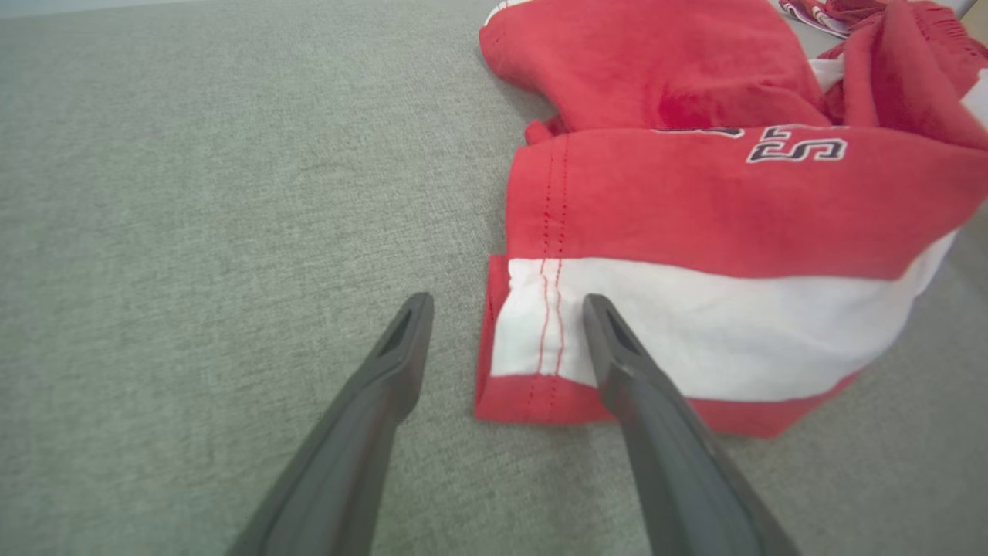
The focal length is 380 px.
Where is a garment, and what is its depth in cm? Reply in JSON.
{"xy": [756, 234], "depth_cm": 10.4}
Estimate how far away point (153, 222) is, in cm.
11.9
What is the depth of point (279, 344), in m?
0.10
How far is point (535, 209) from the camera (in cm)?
11.6
